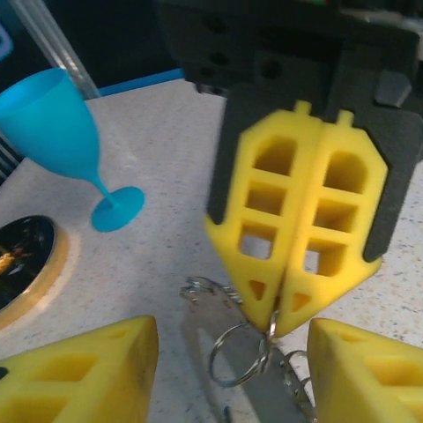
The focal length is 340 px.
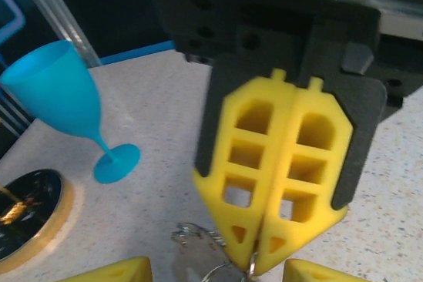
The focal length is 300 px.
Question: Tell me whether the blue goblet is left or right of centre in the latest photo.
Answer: Left.

